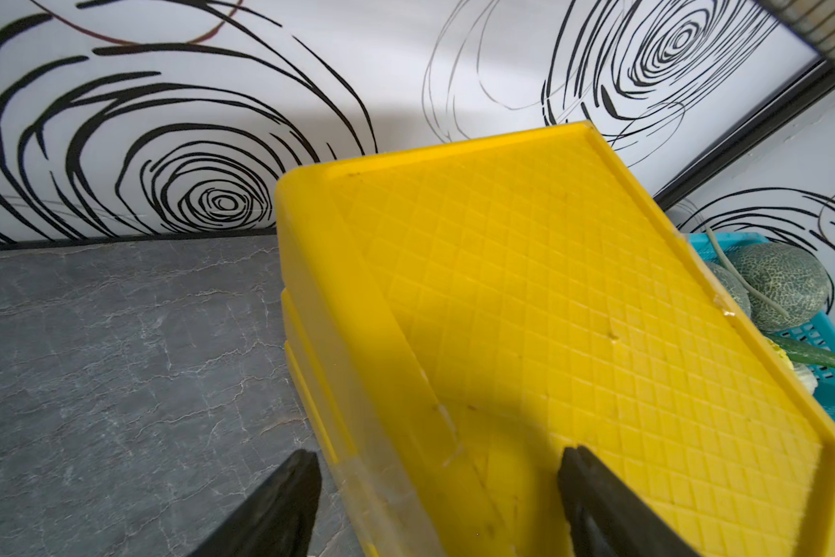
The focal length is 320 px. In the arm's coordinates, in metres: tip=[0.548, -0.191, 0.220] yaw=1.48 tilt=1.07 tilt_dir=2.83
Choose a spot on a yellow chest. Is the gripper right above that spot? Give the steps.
Yellow chest: pixel (555, 285)
Spot straight below the gripper: (438, 460)
Error right in the image: about 0.045 m
Error up in the image: about 0.058 m
Image right, in the arm's axes = (cos(yaw), sin(yaw)) = (cos(1.48), sin(1.48)) = (0.091, 0.996)
Image up, in the arm's axes = (-sin(yaw), cos(yaw)) = (-0.996, 0.091)
Move = error right * image right + error up * image up = 0.045 * (0.091, 0.996) + 0.058 * (-0.996, 0.091) = (-0.054, 0.050) m
New position = tip + move = (0.548, -0.191) + (-0.054, 0.050) = (0.494, -0.141) m
Length of the move = sqrt((-0.054)^2 + 0.050^2) = 0.074 m
Lined up (within 0.02 m)? 0.074 >= 0.02, so no
